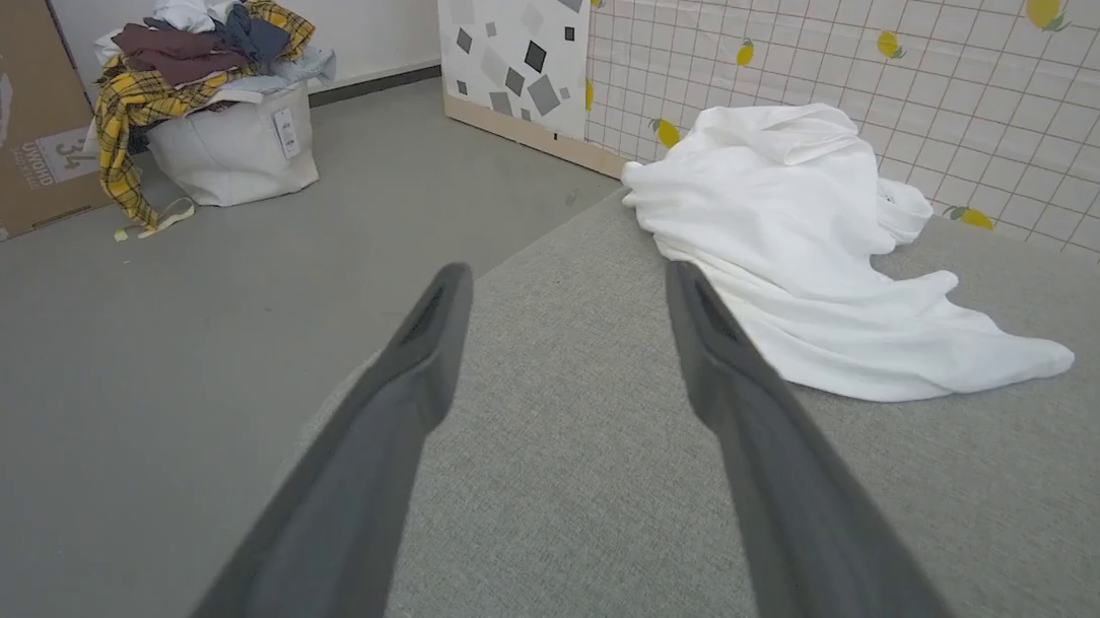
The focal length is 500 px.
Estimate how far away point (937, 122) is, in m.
0.82
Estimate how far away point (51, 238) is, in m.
1.09
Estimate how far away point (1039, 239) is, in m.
0.79
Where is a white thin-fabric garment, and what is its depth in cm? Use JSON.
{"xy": [765, 203], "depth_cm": 34.1}
